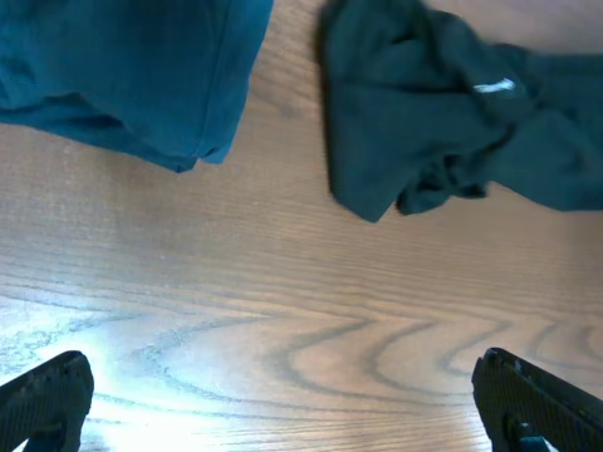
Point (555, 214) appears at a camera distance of 0.526 metres.
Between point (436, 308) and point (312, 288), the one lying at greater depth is point (436, 308).
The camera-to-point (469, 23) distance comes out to 0.464 metres.
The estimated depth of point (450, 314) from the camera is 0.452 metres.
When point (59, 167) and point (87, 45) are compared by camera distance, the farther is point (59, 167).
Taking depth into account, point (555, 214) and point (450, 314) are 0.208 metres apart.
